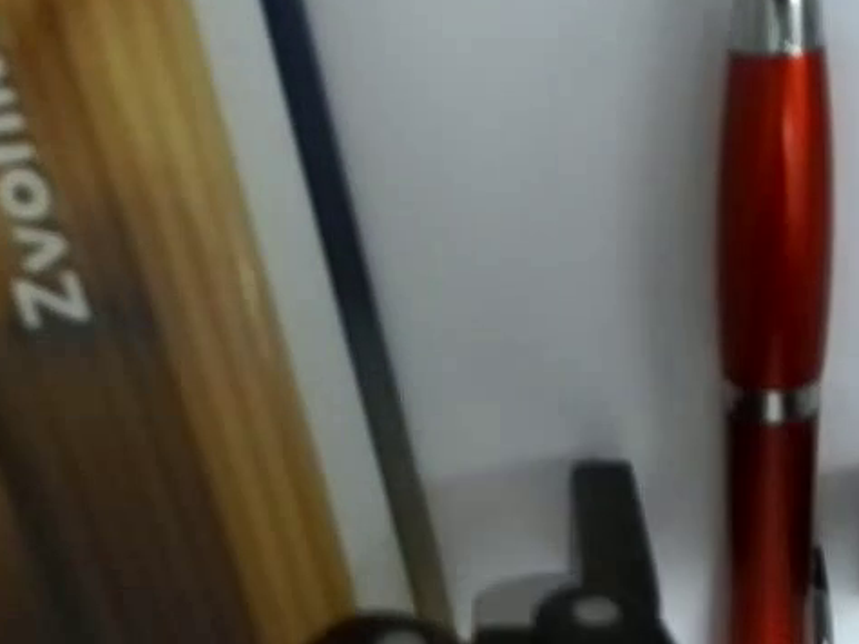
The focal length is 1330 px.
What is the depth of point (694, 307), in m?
0.162
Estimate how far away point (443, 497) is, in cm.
17.6
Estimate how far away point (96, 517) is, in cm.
13.8
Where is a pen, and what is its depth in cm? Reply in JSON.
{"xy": [778, 86], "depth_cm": 14.1}
